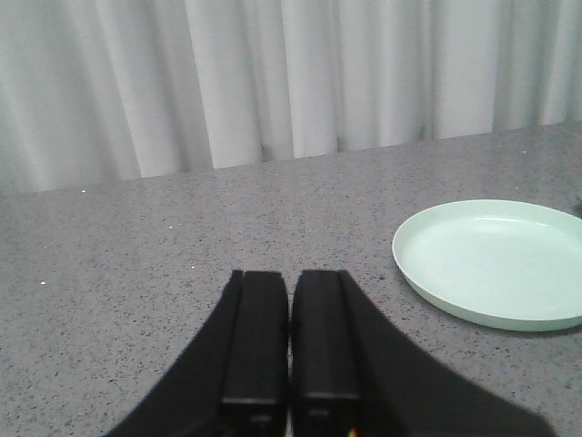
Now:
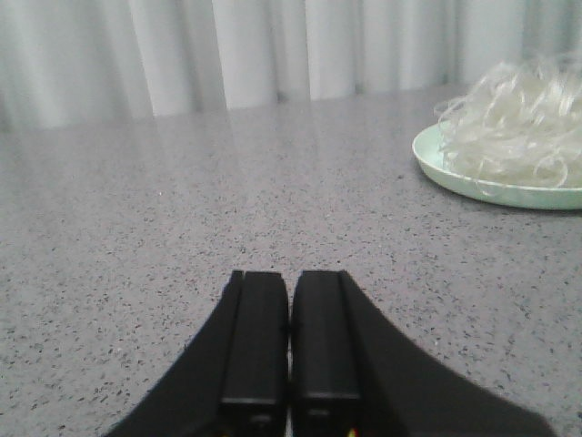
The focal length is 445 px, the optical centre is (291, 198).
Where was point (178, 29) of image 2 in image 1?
[164, 97]
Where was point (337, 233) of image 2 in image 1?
hidden
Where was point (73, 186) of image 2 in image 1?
[69, 282]
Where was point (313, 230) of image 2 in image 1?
hidden
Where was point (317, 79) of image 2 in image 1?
[301, 140]
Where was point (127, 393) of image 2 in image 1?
out of view
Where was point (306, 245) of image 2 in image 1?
hidden
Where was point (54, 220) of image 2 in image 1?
[55, 332]
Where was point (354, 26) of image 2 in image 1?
[334, 89]
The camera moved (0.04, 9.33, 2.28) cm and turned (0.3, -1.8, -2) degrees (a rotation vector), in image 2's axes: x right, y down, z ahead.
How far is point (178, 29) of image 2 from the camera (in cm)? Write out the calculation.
In image 1: (164, 97)
Lens distortion: small
Without the rotation = (164, 97) rotated by (-0.3, 1.8, 2) degrees = (183, 96)
Parallax in y = 96 - 29 = 67 px
Pixels from centre = 96 - 198 = -102 px
Depth = (focal length · move down - pixels from centre · move ahead) / parallax = (445 · 9.33 - (-102) · 2.28) / 67 = (4151.85 - (-232.56)) / 67 = 4384.41 / 67 = 65.4 cm
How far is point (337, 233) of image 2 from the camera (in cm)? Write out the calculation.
In image 1: hidden, so can't triangulate
Estimated depth ≈ 30.1 cm
